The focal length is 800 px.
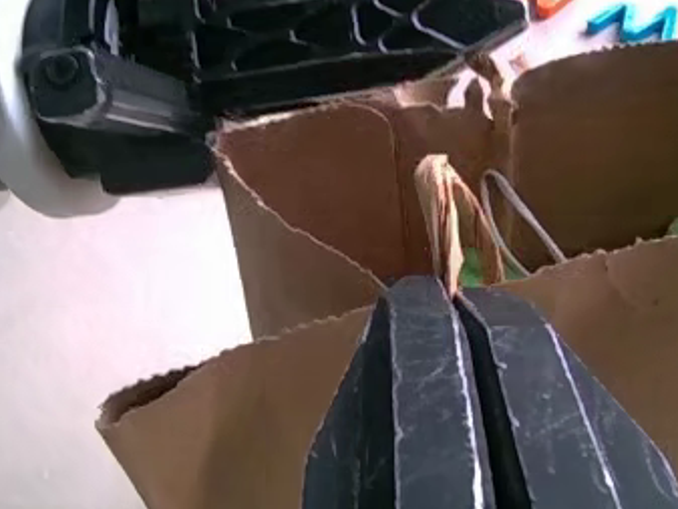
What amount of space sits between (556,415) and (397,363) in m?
0.015

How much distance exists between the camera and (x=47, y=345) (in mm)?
297

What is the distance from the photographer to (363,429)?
0.069m

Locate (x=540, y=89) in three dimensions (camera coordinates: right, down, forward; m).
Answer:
(0.060, -0.050, 0.233)

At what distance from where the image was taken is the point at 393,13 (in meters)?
0.179

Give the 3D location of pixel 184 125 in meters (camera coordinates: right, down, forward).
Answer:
(-0.036, -0.030, 0.185)

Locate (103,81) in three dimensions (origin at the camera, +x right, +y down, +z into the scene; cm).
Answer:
(-4.6, -3.4, 15.7)

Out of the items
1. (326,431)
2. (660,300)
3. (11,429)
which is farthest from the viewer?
(11,429)

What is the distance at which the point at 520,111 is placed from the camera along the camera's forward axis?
23.2 centimetres

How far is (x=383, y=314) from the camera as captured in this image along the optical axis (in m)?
0.082

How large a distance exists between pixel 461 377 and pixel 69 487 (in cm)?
21.5

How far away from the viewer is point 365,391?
73 millimetres

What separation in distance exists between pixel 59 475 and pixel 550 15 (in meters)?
0.375

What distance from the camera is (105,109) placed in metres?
0.159

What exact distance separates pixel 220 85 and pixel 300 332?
78mm

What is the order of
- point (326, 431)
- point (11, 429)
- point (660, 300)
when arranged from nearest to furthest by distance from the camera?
point (326, 431), point (660, 300), point (11, 429)

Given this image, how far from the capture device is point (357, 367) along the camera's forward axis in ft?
0.251

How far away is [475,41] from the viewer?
0.178 meters

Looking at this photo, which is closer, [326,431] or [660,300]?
[326,431]

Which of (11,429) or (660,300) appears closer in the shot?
(660,300)

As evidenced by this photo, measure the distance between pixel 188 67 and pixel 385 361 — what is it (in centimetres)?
12.6
